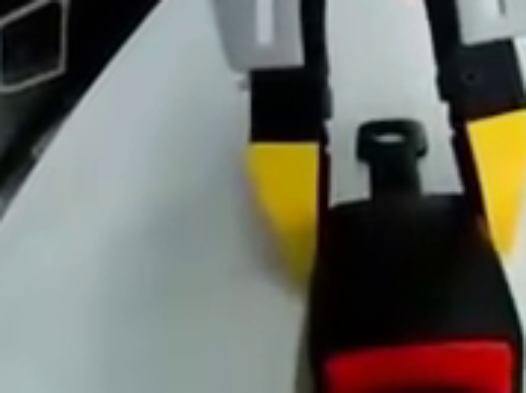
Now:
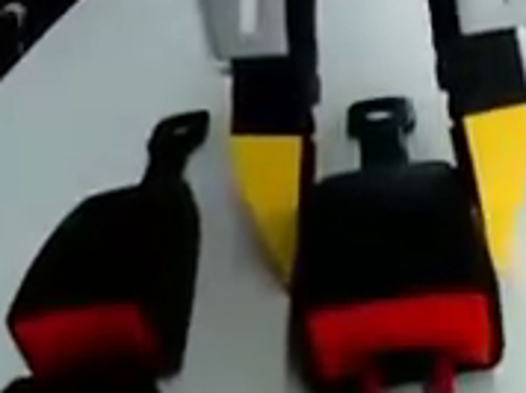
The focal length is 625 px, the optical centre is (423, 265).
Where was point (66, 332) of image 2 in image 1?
[410, 376]
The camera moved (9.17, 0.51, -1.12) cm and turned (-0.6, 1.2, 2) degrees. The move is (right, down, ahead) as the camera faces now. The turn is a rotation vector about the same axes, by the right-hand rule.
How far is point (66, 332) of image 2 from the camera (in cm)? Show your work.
Same point in image 1: (410, 376)
Lens distortion: too large to triangulate
Depth ≈ 14.9 cm
